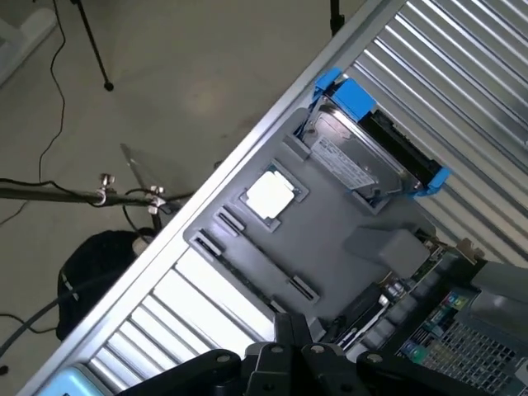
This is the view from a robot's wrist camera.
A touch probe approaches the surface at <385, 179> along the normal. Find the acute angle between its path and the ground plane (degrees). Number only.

0

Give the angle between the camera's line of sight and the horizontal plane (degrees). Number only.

86

